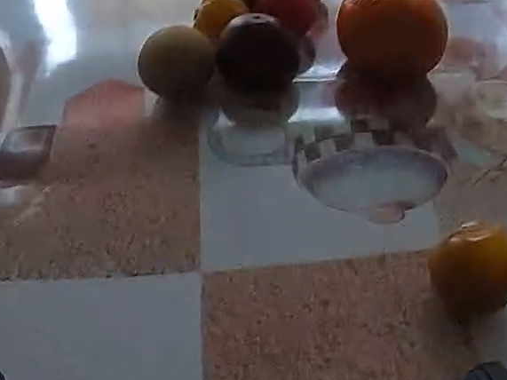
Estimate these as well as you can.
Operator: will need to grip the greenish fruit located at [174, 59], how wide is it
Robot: About 2.5 cm across.
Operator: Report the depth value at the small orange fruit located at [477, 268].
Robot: Approximately 11.7 cm.
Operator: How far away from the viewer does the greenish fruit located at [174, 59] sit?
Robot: Close to 17.5 cm.
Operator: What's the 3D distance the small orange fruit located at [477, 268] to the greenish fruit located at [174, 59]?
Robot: Estimated: 11.4 cm.
